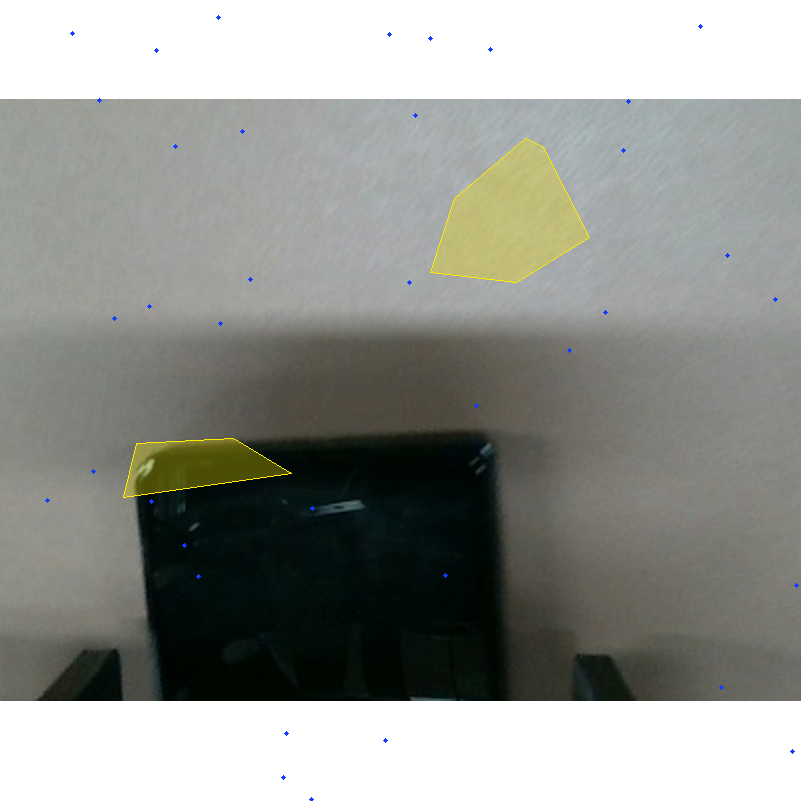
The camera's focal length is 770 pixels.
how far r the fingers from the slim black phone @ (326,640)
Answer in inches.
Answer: approximately 0.8 in
